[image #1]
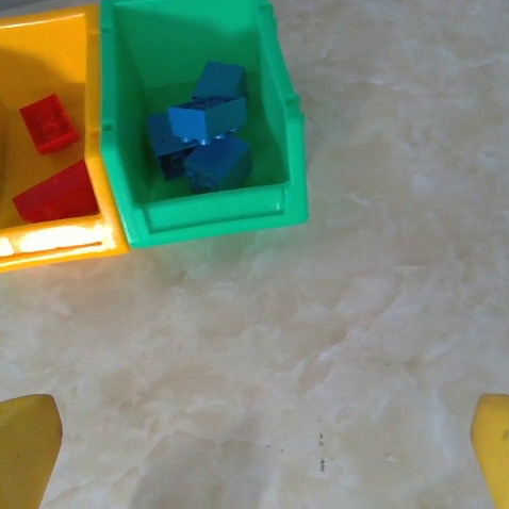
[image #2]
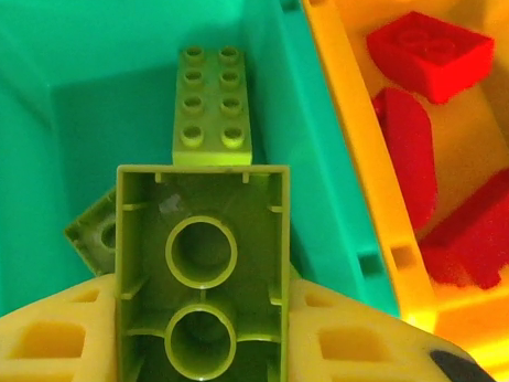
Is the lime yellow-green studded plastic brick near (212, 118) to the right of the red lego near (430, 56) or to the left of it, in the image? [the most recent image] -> left
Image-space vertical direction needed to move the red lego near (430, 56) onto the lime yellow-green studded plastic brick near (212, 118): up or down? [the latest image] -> down
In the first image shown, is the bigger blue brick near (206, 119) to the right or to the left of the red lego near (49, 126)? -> right
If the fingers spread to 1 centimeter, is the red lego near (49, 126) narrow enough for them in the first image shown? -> no
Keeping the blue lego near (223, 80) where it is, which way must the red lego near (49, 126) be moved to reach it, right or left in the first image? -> right
